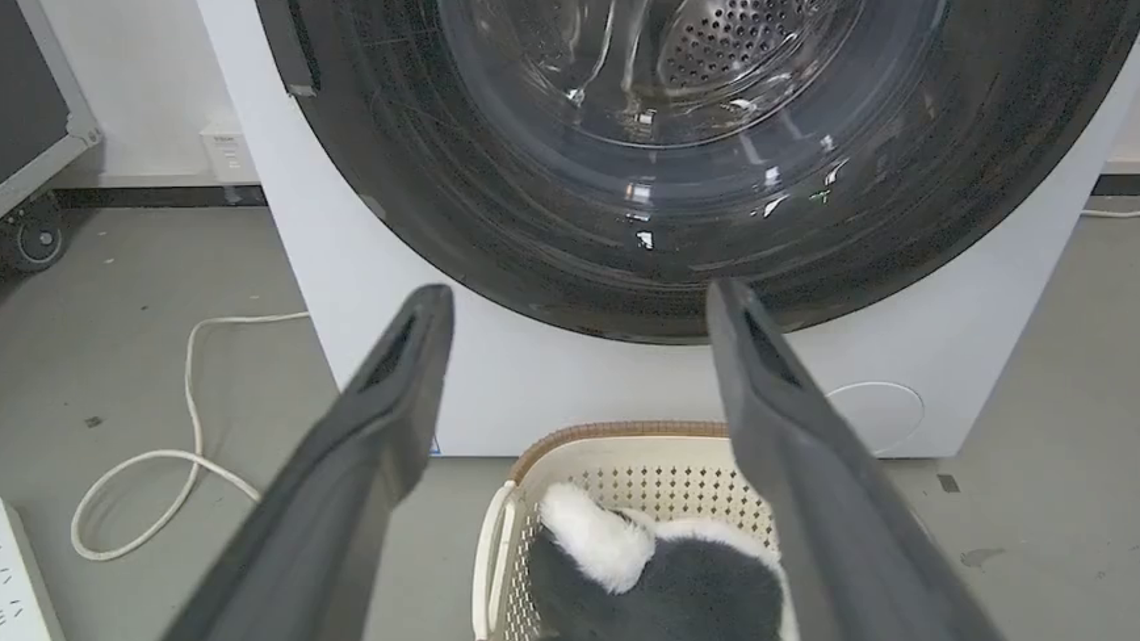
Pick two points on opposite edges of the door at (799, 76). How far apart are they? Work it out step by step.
True span ≈ 47.6 cm
Edges: (281, 76), (1114, 76)
Span in the image = 1114 - 281 = 833 px
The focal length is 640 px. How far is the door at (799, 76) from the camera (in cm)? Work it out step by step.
Depth = focal length * true span / span in the image = 640 * 47.6 / 833 = 36.6 cm
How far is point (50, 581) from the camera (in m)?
0.599
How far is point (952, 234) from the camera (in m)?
0.417
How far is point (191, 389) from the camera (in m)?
0.792
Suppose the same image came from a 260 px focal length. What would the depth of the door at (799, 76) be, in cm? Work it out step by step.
Depth = focal length * true span / span in the image = 260 * 47.6 / 833 = 14.9 cm
